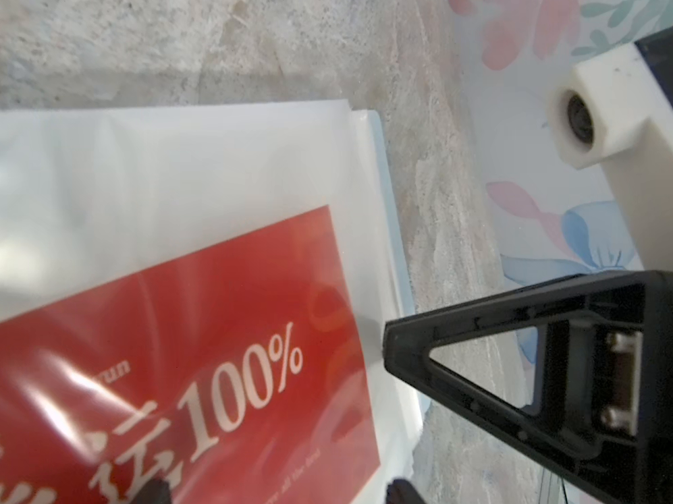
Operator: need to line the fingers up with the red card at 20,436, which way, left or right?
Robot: left
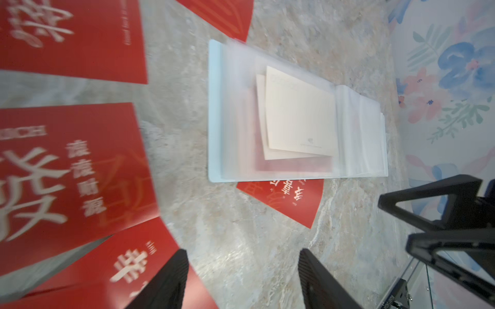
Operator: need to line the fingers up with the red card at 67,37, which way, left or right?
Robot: left
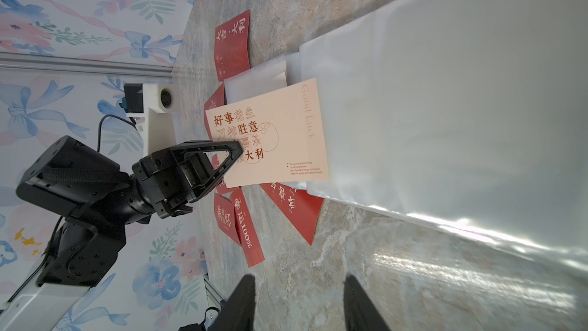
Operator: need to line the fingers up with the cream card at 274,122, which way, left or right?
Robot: left
